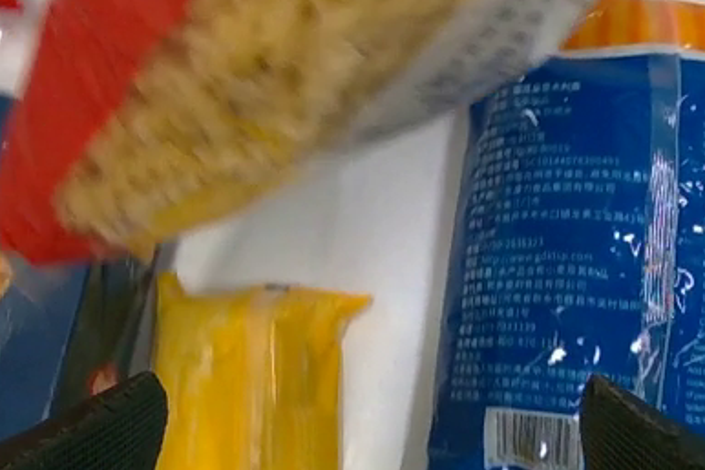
(1) Which horizontal direction in the frame leads the long yellow pack at (251, 467) to the blue-and-orange bag at (660, 266)?
Solution: right
(2) For moving the long yellow pack at (251, 467) to the blue-and-orange bag at (660, 266), state the direction in the image: up or down.
Solution: up
